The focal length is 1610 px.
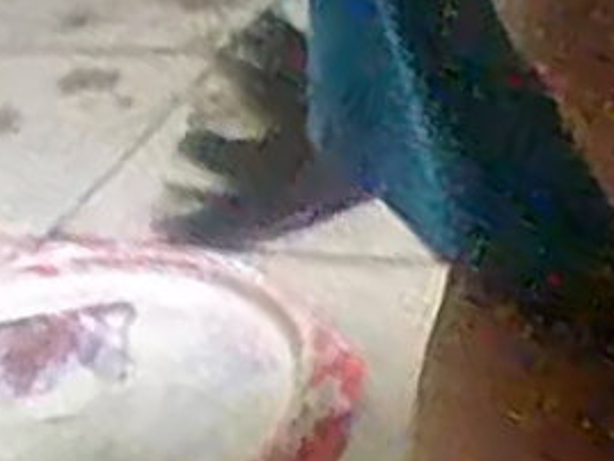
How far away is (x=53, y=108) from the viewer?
1.19 metres

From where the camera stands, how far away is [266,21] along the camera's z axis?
4.270 ft

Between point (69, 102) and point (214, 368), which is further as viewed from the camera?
point (69, 102)

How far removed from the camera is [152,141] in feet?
3.64

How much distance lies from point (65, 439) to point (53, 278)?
161mm

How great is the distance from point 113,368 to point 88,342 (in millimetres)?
29

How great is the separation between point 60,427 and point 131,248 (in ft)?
0.59

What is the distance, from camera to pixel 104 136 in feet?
3.70

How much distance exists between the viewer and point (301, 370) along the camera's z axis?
794mm

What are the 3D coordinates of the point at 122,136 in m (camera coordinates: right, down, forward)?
(-0.128, -0.065, 1.126)

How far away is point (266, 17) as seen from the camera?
1.30 meters

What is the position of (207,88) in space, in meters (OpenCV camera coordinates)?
(-0.072, -0.103, 1.175)

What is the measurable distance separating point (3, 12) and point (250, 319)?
1.987 feet

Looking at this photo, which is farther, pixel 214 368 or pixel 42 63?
pixel 42 63

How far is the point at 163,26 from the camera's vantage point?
130.9 cm

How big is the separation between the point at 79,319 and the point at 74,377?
2.10 inches

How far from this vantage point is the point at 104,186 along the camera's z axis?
1060 mm

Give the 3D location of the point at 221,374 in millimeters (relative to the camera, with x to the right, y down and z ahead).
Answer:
(-44, 73, 818)

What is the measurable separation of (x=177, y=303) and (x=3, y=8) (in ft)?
1.90

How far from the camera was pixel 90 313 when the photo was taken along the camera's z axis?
35.32 inches
